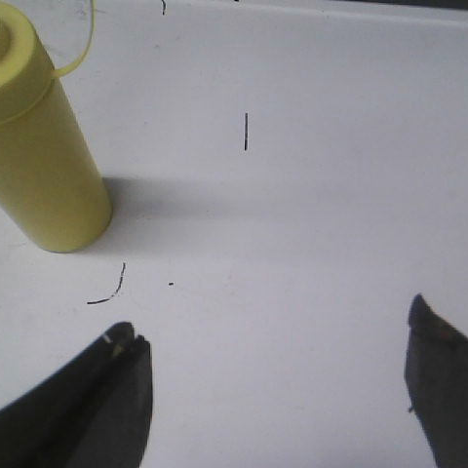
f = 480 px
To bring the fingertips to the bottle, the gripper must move 120 mm left, 26 mm up and 130 mm forward.
